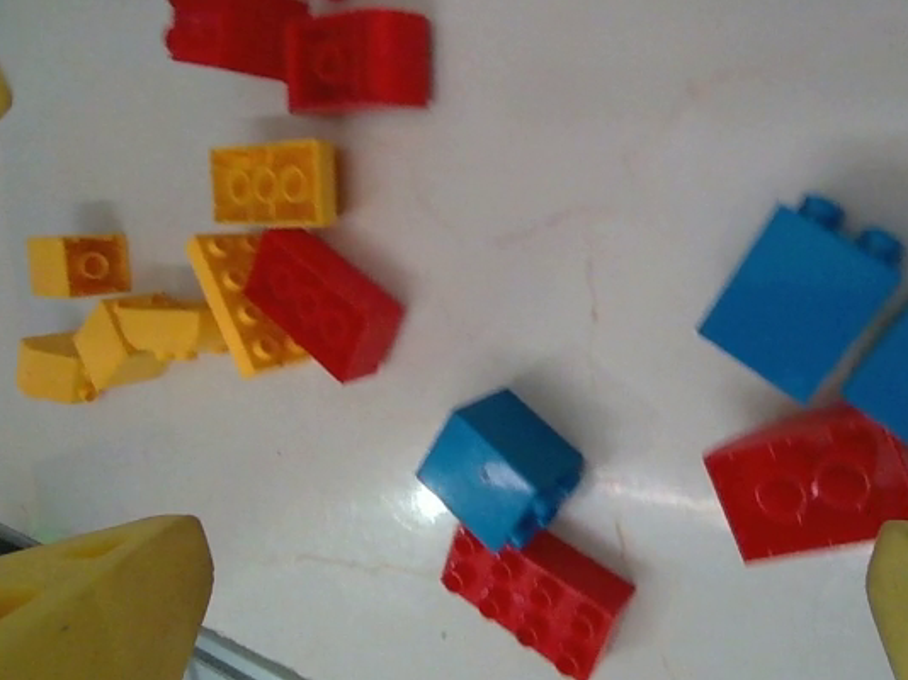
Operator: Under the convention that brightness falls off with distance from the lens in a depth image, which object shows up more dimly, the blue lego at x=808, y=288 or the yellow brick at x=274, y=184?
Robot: the yellow brick
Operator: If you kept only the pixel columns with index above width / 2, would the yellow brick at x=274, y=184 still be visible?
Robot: no
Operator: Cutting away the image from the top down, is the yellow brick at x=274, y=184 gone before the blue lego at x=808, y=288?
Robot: yes
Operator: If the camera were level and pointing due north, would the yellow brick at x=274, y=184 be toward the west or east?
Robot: west
